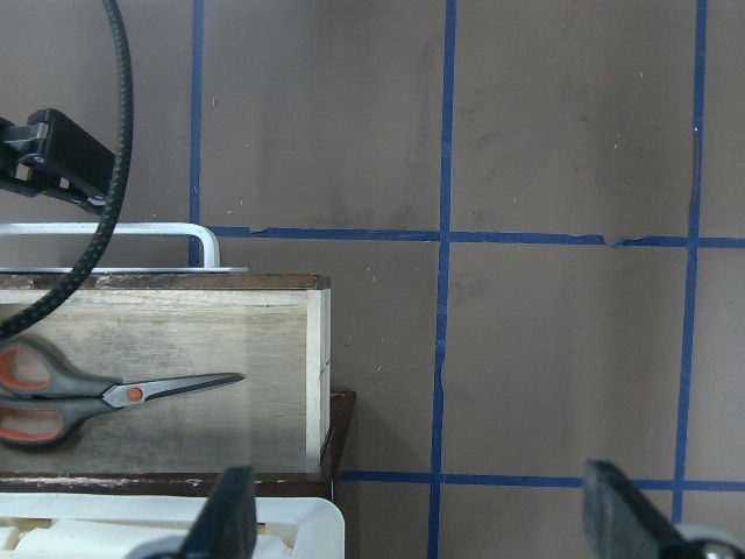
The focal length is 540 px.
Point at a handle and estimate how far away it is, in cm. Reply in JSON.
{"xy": [29, 422], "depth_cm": 40.8}
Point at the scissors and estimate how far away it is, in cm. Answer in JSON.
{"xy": [58, 396], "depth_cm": 40.9}
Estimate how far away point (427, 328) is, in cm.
52.9
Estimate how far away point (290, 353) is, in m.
0.408
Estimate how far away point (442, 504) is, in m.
0.537
